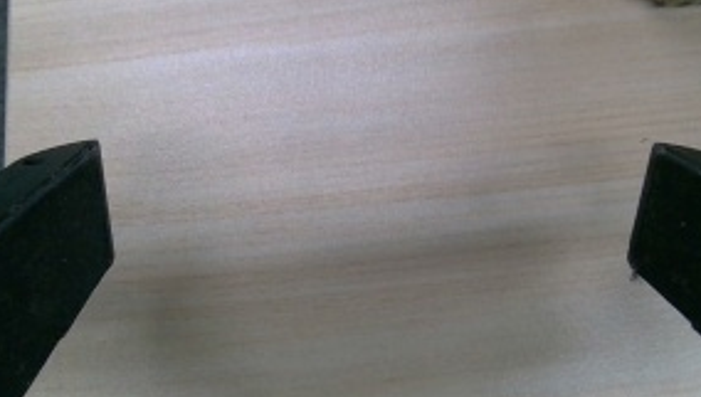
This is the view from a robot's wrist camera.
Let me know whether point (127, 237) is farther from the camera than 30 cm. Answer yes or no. No.
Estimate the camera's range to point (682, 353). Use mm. 113 mm.
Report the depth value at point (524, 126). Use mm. 119 mm.
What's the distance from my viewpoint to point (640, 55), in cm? 12.3 cm.
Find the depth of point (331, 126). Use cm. 11.7 cm.
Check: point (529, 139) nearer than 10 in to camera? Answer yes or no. Yes.
